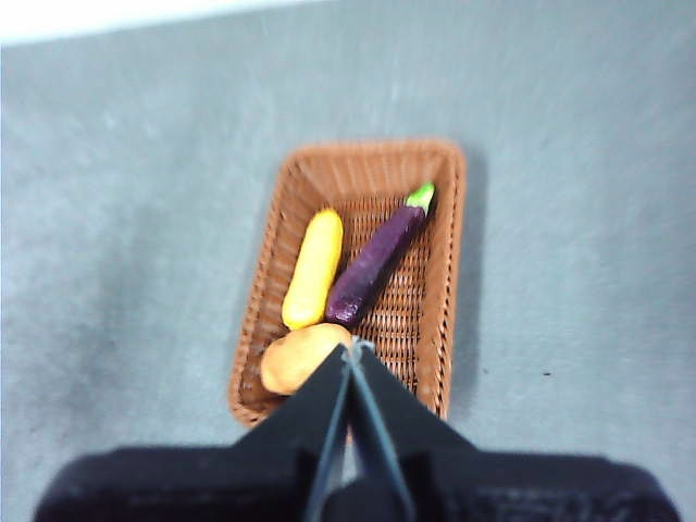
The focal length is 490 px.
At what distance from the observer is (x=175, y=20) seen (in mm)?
756

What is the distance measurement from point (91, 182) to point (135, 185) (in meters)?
0.07

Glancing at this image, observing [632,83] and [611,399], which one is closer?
[611,399]

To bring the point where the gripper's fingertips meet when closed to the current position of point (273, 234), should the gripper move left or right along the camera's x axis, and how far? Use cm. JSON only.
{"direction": "left", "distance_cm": 8.1}

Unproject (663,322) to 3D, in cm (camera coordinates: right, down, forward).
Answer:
(26.7, 5.5, 42.8)

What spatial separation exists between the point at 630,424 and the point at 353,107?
44.7 cm

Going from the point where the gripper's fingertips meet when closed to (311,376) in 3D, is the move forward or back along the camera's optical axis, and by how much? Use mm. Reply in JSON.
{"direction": "back", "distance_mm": 28}

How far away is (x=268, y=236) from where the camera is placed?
1.571 ft

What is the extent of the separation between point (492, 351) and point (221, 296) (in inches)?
11.47

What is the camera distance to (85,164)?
67.4 centimetres

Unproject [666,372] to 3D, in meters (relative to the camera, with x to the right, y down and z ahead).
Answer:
(0.259, 0.095, 0.412)

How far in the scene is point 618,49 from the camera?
556mm

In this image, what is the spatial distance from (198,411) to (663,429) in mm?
418

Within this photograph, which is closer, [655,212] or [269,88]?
[655,212]

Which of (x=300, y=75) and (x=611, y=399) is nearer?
(x=611, y=399)

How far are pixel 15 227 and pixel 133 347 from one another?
275mm

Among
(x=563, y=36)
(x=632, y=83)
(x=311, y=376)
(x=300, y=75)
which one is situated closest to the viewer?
(x=311, y=376)

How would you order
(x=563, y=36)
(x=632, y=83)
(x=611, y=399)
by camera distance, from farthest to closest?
(x=563, y=36)
(x=632, y=83)
(x=611, y=399)

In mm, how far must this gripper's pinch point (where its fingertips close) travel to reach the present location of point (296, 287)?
333

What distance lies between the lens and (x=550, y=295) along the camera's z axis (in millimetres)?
460

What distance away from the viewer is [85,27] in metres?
0.80

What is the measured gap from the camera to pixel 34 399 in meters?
0.54

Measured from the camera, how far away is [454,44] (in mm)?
615

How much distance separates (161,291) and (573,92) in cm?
51.3

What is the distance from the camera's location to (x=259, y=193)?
588 mm

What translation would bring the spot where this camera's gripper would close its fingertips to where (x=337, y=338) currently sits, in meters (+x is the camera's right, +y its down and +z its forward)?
(-0.016, 0.042, 0.284)

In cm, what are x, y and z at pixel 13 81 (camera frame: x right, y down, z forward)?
(-55.4, -28.9, 79.0)
